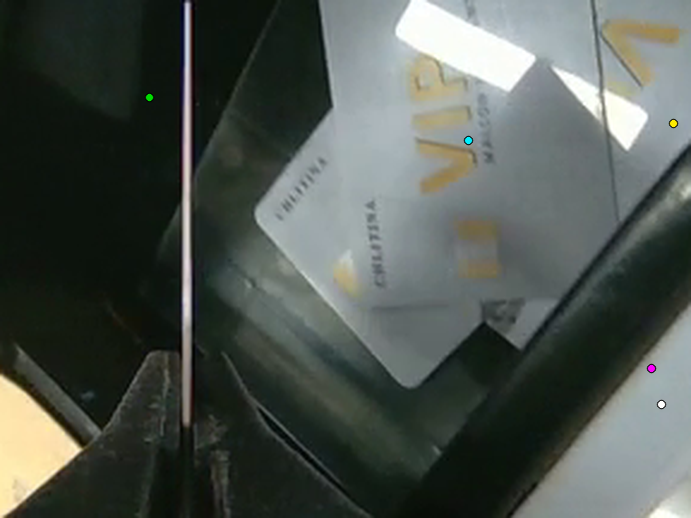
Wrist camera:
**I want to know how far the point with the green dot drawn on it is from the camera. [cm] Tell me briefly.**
About 19.6cm.

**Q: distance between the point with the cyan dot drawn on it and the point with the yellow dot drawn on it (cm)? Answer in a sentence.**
I'd say 3.6cm.

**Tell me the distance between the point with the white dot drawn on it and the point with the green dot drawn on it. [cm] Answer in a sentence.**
The distance is about 12.6cm.

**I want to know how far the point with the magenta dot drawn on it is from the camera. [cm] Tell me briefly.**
10.7cm from the camera.

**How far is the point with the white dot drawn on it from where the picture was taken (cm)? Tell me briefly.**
10.7cm or so.

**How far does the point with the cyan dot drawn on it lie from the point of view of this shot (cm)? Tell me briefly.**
18.9cm or so.

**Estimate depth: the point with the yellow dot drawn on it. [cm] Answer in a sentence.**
The camera is 17.2cm from the point with the yellow dot drawn on it.

